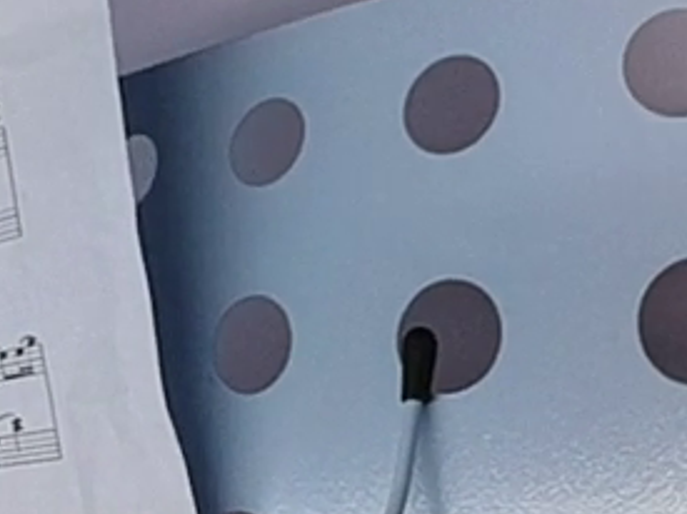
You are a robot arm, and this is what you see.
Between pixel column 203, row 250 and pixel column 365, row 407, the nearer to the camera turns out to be pixel column 365, row 407.
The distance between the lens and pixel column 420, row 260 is 152 mm.
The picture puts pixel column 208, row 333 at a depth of 177 mm.
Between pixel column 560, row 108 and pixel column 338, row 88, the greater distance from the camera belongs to pixel column 338, row 88.
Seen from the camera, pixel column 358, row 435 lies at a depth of 152 mm.
